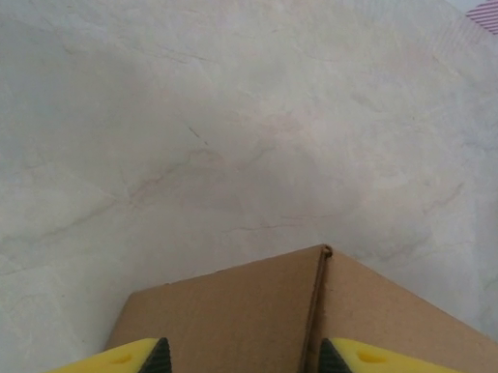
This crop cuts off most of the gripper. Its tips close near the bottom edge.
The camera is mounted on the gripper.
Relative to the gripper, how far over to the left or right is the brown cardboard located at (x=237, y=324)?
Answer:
0.2 cm to the left
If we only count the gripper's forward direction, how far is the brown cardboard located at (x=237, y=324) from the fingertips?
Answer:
around 2.6 cm
